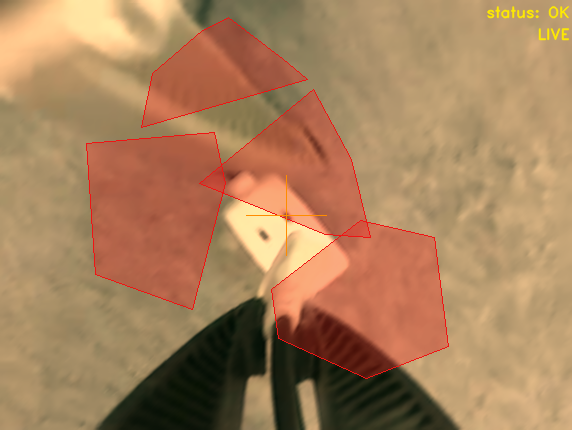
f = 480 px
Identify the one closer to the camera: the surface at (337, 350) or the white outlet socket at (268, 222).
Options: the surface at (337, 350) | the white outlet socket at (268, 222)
the surface at (337, 350)
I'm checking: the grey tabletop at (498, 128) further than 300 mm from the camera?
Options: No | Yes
No
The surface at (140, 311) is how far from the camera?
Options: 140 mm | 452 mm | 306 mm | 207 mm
207 mm
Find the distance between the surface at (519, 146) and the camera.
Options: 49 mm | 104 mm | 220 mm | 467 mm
220 mm
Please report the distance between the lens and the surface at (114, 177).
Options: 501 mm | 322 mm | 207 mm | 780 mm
207 mm
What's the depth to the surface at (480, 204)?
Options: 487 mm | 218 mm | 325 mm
218 mm
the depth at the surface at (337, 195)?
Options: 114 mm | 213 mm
213 mm
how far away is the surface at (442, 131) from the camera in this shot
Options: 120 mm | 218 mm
218 mm
